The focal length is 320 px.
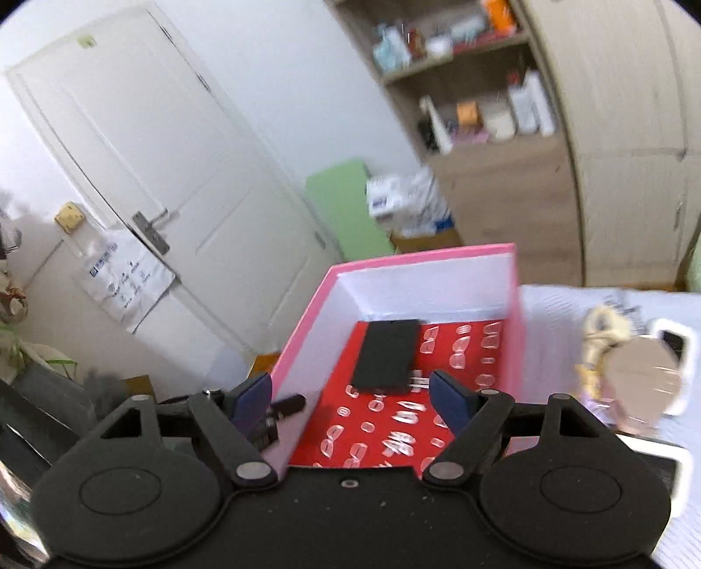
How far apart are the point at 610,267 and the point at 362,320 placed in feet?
3.395

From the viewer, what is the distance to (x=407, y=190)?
121.6 centimetres

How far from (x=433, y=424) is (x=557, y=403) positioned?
0.695 ft

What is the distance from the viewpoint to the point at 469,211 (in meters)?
1.033

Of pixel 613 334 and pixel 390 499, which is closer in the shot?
pixel 390 499

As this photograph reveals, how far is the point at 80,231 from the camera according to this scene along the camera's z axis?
2.790ft

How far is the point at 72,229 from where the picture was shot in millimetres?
823

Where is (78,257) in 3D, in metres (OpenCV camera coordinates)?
(-0.945, -0.161, 0.849)

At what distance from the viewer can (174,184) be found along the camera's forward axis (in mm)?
1148

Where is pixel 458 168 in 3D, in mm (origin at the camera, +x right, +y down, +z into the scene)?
(348, -424, 925)

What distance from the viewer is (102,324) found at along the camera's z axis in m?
0.928

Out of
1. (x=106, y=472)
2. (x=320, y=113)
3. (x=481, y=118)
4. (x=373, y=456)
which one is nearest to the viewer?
(x=106, y=472)

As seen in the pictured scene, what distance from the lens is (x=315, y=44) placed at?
101.1 centimetres

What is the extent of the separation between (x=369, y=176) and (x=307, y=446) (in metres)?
1.389

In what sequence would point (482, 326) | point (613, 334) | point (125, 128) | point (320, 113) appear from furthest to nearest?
point (320, 113)
point (125, 128)
point (482, 326)
point (613, 334)

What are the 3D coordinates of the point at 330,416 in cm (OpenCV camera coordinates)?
(-1.8, 11.7, 32.6)

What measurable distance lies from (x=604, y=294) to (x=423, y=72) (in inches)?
40.58

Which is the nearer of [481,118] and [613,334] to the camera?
[613,334]

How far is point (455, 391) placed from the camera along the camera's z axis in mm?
103

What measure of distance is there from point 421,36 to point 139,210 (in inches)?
45.70

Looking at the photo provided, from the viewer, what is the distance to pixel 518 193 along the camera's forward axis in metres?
0.888

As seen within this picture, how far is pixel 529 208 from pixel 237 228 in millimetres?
1197
